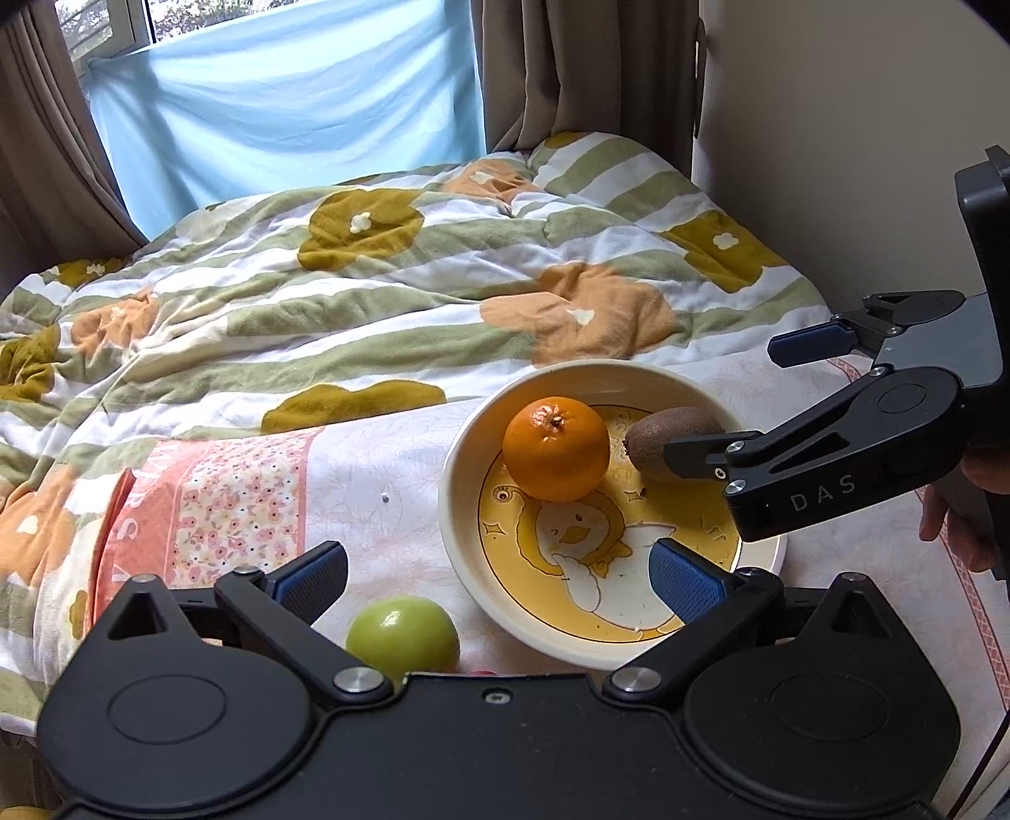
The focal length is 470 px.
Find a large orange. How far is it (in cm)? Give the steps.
Position in the image: (555, 448)
Opposite edges: (502, 449), (609, 449)
Size in pixels = 609 − 502 = 107 px
True size ≈ 5.9 cm
Distance = focal length × true size ÷ size in pixels = 470 × 5.9 ÷ 107 = 25.9 cm
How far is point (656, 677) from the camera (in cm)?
6.1
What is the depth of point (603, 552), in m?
0.256
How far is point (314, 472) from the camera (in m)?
0.306
